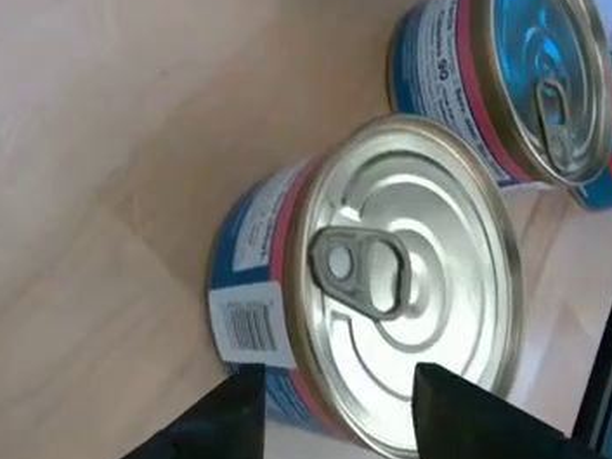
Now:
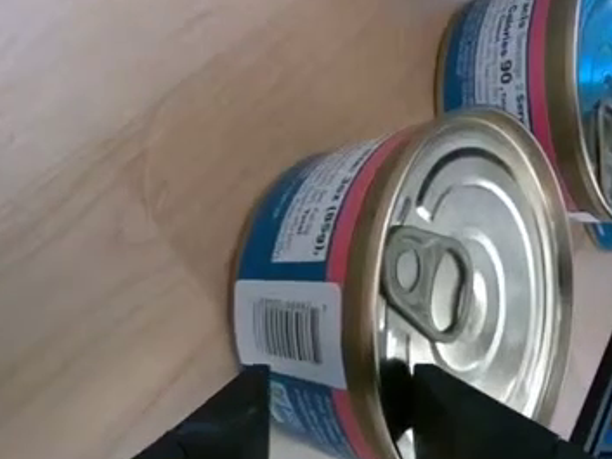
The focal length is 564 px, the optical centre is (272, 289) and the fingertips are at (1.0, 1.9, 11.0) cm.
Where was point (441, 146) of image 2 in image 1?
[358, 155]
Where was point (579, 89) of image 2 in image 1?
[506, 76]
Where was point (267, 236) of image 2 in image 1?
[228, 249]
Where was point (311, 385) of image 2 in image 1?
[274, 369]
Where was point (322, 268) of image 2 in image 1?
[267, 270]
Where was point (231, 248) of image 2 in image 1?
[206, 262]
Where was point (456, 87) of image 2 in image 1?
[405, 88]
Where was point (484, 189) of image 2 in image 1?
[411, 184]
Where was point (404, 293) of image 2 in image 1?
[339, 282]
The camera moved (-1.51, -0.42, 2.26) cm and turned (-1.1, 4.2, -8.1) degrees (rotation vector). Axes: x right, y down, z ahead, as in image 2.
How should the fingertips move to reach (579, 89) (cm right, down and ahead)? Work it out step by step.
Match in image 1: (506, 76)
Lens distortion: small
Corrected for the turn = (506, 76) rotated by (1.1, -4.2, 8.1) degrees = (488, 101)
Parallax in x = 488 - 579 = -91 px
Pixels from centre = 488 - 272 = 216 px
Depth = (focal length × move right - pixels from centre × move ahead) / parallax = (564 × (-1.51) - 216 × 2.26) / (-91) = (-851.64 - 488.16) / (-91) = -1339.8 / (-91) = 14.7 cm
Right of the camera = (x - centre x) × depth / focal length = (579 - 272) × 14.7 / 564 = 8.0 cm
Down from the camera = (y - centre y) × depth / focal length = (89 - 289) × 14.7 / 564 = -5.2 cm
From the fingertips = (right, down, depth) - fingertips = (8.0, -5.2, 14.7) - (1.0, 1.9, 11.0) = (7.0, -7.1, 3.7) cm
Would closing now pinch that exact spot? no
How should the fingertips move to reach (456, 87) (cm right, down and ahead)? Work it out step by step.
Match in image 1: (405, 88)
Lens distortion: small
Corrected for the turn = (405, 88) rotated by (1.1, -4.2, 8.1) degrees = (390, 97)
Parallax in x = 390 - 456 = -66 px
Pixels from centre = 390 - 272 = 118 px
Depth = (focal length × move right - pixels from centre × move ahead) / parallax = (564 × (-1.51) - 118 × 2.26) / (-66) = (-851.64 - 266.68) / (-66) = -1118.32 / (-66) = 16.9 cm
Right of the camera = (x - centre x) × depth / focal length = (456 - 272) × 16.9 / 564 = 5.5 cm
Down from the camera = (y - centre y) × depth / focal length = (87 - 289) × 16.9 / 564 = -6.1 cm
From the fingertips = (right, down, depth) - fingertips = (5.5, -6.1, 16.9) - (1.0, 1.9, 11.0) = (4.5, -8.0, 5.9) cm
Would closing now pinch that exact spot? no
